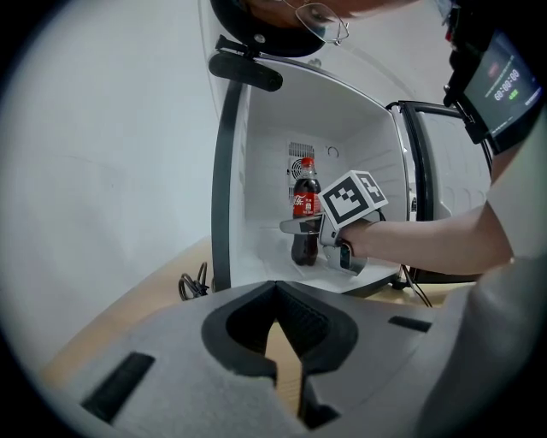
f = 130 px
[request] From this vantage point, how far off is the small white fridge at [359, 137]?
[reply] 33.3cm
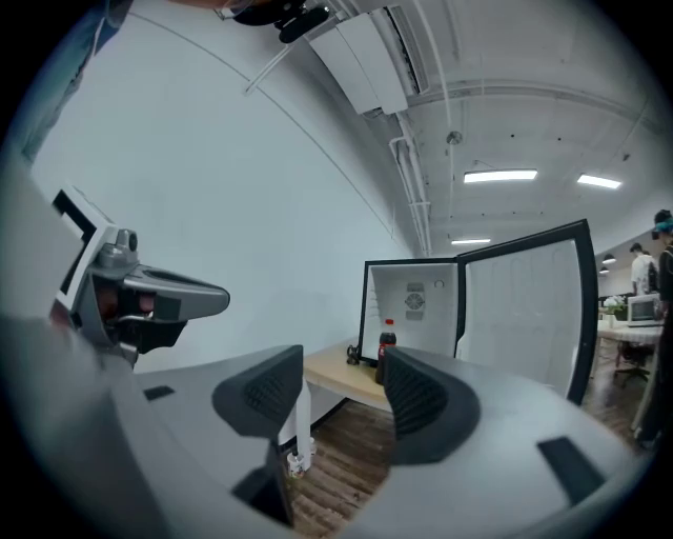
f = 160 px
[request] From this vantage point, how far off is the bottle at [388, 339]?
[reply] 51.3cm
